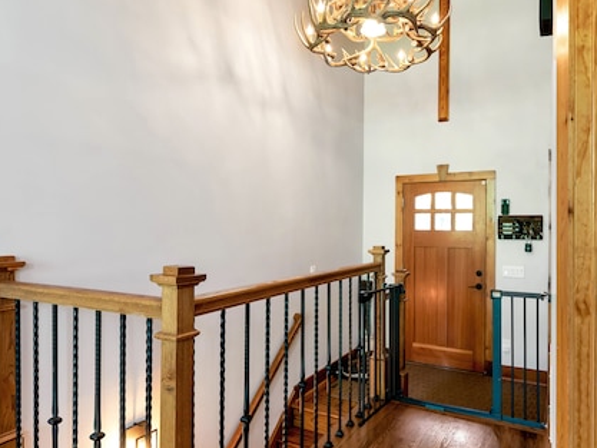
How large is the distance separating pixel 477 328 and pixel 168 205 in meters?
3.47

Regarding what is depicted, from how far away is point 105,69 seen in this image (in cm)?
242

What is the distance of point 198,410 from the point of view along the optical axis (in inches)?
117

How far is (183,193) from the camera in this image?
2897 millimetres

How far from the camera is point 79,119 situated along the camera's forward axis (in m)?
2.31

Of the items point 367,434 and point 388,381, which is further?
point 388,381

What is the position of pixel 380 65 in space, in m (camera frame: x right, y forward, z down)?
(0.63, 3.06, -1.21)

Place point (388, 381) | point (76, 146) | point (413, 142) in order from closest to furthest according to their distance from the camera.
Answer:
point (76, 146)
point (388, 381)
point (413, 142)

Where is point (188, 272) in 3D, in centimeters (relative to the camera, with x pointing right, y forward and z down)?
(-36, 144, 16)

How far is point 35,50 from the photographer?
2.13 metres

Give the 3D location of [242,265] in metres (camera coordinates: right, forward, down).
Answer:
(-0.42, 3.38, 0.33)

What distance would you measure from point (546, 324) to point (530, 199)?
1.31 m

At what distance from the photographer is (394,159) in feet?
16.3

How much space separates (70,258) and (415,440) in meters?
2.17

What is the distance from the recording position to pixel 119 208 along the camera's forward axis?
2503 mm

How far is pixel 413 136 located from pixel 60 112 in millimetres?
3686

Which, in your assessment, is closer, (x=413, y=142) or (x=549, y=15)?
(x=549, y=15)

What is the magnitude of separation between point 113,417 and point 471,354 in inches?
139

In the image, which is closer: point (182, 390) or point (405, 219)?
point (182, 390)

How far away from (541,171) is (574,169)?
3184mm

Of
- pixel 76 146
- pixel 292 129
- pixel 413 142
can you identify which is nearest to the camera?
pixel 76 146

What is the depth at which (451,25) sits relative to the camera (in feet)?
15.0

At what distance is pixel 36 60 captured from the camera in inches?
84.1
